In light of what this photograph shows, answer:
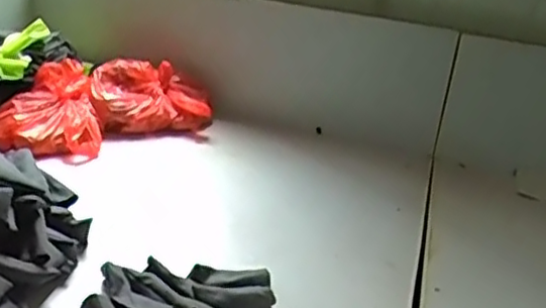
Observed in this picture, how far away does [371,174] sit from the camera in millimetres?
1175

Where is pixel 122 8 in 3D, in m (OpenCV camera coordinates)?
(-0.320, -0.309, 1.430)

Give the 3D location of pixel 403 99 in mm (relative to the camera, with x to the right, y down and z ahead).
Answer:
(236, -99, 1236)

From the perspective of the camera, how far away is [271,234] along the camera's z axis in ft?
3.074

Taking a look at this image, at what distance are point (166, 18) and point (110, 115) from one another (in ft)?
0.958

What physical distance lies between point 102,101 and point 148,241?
1.060 ft

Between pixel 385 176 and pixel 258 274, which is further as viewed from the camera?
pixel 385 176

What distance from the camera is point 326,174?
3.779ft

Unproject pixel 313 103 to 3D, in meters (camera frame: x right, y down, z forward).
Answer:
(0.080, -0.100, 1.340)

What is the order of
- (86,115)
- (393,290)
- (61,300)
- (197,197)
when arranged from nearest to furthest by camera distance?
(61,300) → (393,290) → (197,197) → (86,115)

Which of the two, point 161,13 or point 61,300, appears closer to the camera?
point 61,300

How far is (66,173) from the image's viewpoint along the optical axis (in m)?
1.079

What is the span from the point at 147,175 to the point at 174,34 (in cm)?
42.9

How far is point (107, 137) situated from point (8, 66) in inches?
8.29

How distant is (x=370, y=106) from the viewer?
4.209 feet

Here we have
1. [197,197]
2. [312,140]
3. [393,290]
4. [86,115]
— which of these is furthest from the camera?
[312,140]

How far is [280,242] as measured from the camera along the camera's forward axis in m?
0.921

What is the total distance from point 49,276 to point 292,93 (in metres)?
0.704

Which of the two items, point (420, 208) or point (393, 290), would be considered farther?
point (420, 208)

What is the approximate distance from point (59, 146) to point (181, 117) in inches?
8.98

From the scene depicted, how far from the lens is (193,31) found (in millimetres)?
1352

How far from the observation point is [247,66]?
1.335 m

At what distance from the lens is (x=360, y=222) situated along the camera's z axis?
3.300 ft
